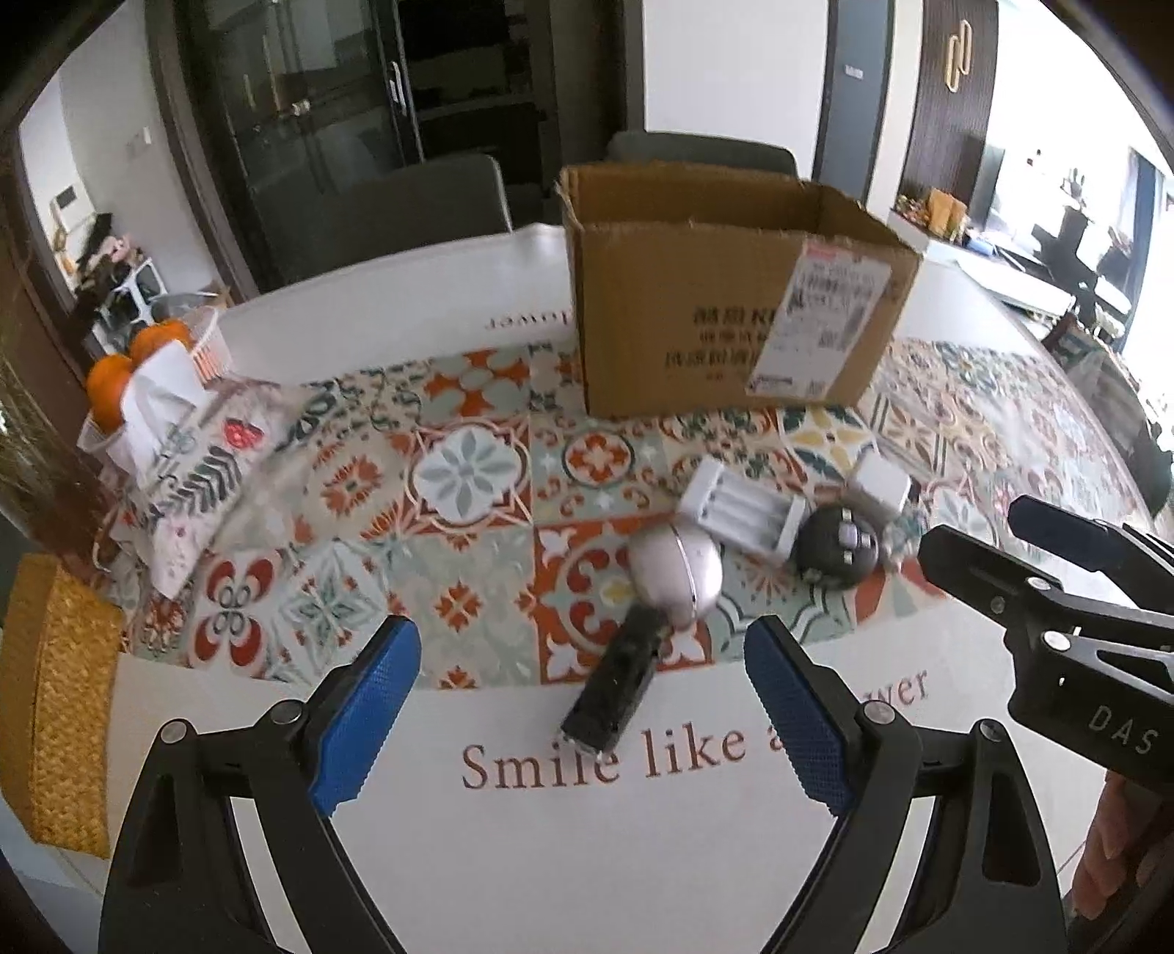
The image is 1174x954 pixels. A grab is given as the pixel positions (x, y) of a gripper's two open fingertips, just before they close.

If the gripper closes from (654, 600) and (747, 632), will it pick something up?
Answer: No

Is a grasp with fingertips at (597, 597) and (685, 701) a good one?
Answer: Yes

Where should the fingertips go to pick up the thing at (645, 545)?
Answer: [[597, 625], [693, 654]]

